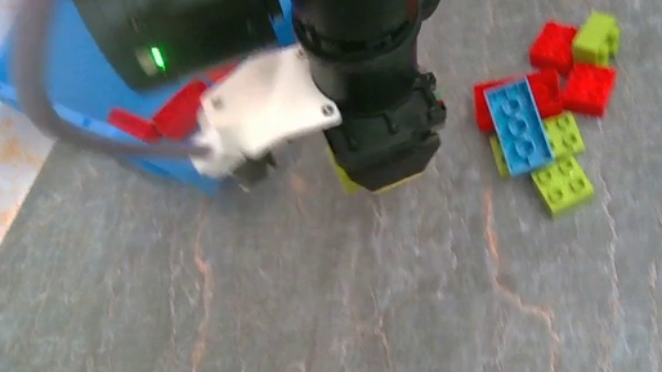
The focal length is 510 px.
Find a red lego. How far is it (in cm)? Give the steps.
Pixel: (589, 86)
Endpoints: (583, 112), (593, 66)
Size in pixels = √((593 - 583)² + (112 - 66)²) = 47 px
Physical size ≈ 3.5 cm
Depth = focal length × physical size / size in pixels = 510 × 3.5 / 47 = 38.0 cm
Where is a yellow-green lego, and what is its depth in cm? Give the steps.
Pixel: (594, 43)
Endpoints: (593, 63), (600, 13)
Size in pixels = √((600 - 593)² + (63 - 13)²) = 50 px
Physical size ≈ 3.7 cm
Depth = focal length × physical size / size in pixels = 510 × 3.7 / 50 = 37.7 cm
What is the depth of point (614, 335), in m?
0.33
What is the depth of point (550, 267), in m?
0.35
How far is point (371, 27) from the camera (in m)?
0.21
